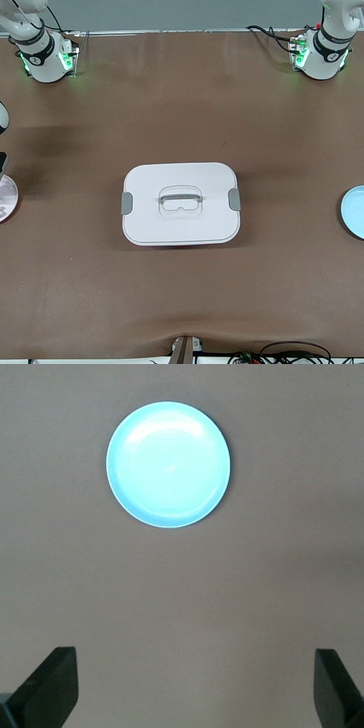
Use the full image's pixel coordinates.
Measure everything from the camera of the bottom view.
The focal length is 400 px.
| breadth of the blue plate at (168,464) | 19 centimetres. |
